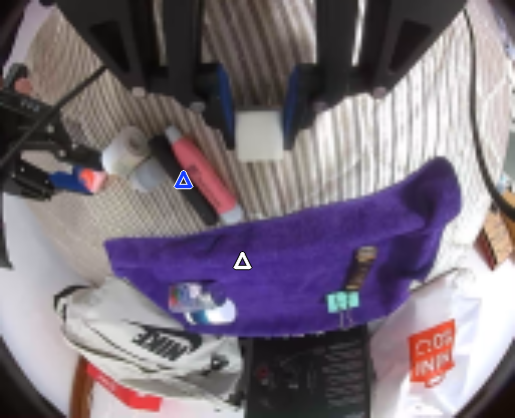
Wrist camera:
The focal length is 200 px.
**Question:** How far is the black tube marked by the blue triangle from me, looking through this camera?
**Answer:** about 5.2 in

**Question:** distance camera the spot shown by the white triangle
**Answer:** about 5.5 in

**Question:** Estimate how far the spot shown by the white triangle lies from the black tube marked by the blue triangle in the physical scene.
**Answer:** about 2.9 in

